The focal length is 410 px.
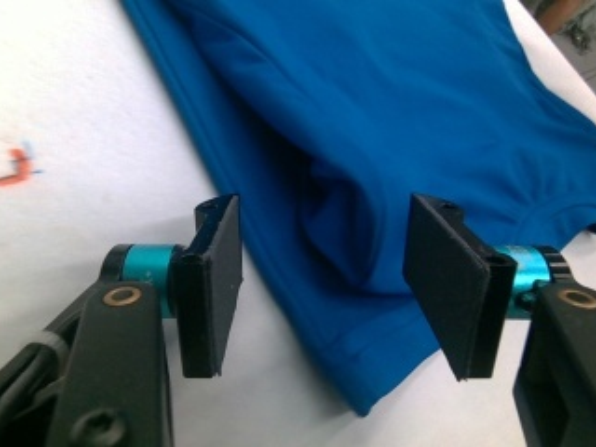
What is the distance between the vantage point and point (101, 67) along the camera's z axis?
4.77 inches

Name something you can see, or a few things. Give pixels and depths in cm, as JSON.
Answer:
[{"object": "blue garment", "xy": [379, 140], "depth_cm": 18.0}]

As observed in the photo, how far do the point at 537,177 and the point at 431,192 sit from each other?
10.9 centimetres

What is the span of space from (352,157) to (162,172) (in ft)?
0.186

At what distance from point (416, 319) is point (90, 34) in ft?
0.448

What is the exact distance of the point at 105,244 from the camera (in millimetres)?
97

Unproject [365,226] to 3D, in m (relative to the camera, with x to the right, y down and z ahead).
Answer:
(0.019, 0.001, 0.115)

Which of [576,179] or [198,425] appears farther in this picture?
[576,179]

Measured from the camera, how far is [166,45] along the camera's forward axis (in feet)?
0.447

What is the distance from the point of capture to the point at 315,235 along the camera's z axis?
115mm

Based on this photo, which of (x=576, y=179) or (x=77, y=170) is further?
(x=576, y=179)

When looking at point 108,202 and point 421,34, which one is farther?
point 421,34

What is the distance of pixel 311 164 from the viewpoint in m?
0.120

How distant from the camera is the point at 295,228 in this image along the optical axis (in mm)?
117

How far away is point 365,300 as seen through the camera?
0.118 m

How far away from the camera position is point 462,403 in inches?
5.37

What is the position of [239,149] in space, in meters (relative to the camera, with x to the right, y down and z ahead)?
(-0.017, -0.022, 0.120)
